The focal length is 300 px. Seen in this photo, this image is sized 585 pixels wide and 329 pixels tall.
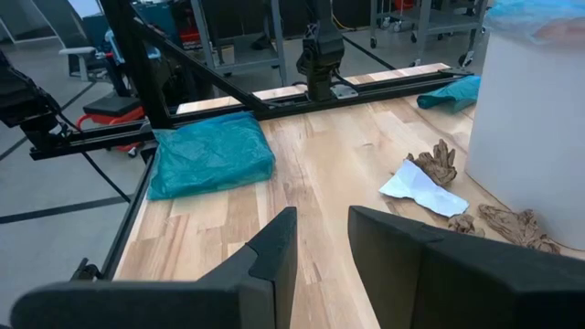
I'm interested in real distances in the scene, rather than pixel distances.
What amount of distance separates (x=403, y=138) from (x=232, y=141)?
322 mm

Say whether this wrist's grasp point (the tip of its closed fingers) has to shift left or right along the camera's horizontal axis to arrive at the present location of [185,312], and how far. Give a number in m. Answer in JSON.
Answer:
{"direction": "left", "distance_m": 0.024}

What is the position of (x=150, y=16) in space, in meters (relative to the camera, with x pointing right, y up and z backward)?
(-1.010, 1.056, -2.063)

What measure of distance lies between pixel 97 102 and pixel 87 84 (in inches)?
68.73

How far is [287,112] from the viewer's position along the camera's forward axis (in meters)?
0.674

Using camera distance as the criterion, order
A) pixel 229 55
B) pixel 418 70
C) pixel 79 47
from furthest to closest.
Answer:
pixel 229 55 → pixel 79 47 → pixel 418 70

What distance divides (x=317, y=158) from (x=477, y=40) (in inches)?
131.35

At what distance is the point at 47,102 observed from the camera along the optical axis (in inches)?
23.12

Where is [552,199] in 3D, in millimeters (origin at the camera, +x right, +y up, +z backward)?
(284, -36, -321)

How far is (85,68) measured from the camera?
2426 millimetres

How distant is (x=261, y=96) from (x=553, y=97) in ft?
1.994

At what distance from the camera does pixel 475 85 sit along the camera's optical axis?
24.91 inches

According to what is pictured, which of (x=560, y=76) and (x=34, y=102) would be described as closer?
(x=560, y=76)

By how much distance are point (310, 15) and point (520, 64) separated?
1.301ft

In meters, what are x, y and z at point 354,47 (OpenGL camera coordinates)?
(0.821, 1.625, -4.000)

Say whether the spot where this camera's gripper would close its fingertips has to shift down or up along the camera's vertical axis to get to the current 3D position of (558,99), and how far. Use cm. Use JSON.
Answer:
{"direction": "up", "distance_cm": 8.6}

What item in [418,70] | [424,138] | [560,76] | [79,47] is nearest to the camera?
[560,76]

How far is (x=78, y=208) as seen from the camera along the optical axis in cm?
174.8

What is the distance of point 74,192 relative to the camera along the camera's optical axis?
6.184 ft

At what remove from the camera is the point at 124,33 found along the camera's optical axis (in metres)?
0.530

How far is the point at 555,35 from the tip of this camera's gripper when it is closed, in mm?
325

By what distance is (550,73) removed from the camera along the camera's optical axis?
0.965 ft

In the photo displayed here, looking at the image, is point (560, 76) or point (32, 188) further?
point (32, 188)

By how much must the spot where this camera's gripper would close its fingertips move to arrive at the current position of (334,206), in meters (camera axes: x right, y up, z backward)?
(0.047, -0.038, -0.313)

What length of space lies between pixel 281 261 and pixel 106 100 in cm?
260.5

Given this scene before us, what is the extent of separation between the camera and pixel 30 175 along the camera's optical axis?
2108 millimetres

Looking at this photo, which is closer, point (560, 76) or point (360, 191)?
point (560, 76)
